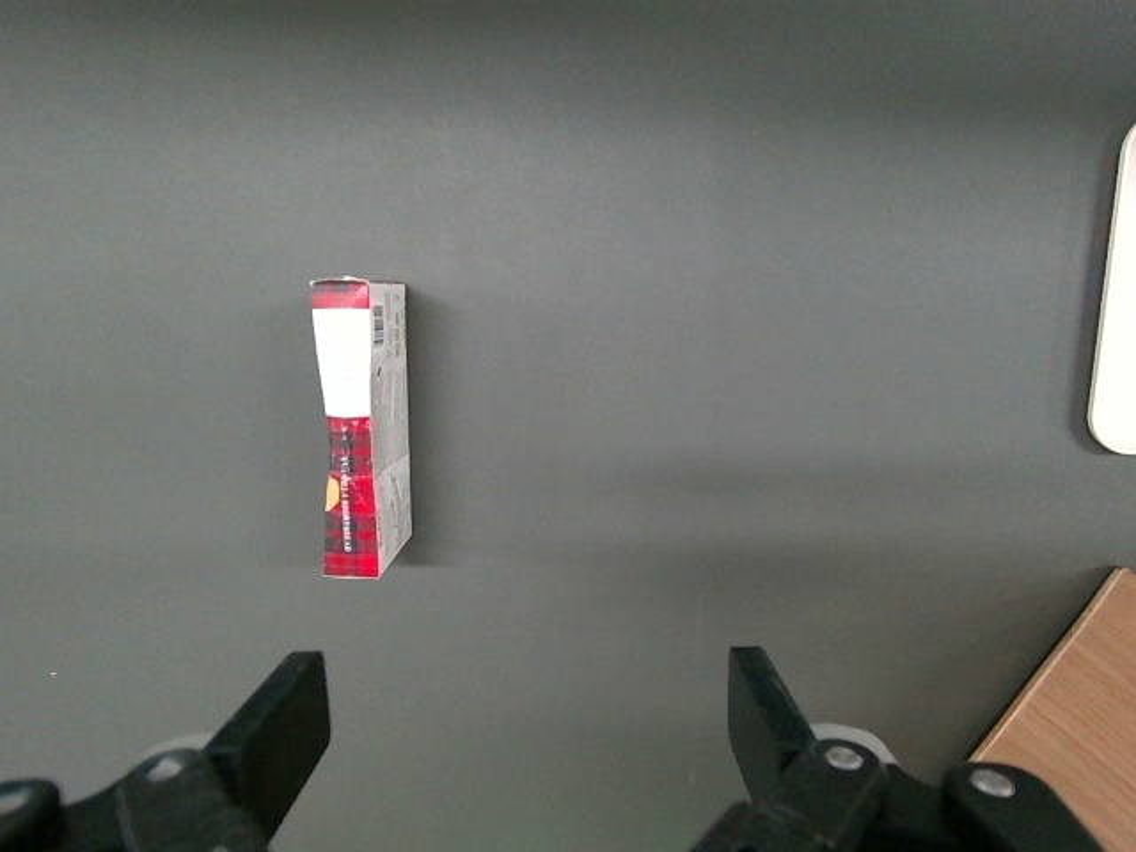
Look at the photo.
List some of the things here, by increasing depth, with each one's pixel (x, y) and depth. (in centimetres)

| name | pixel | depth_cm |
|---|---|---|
| red and white box | [359, 323] | 44.0 |
| brown wooden board | [1072, 725] | 53.9 |

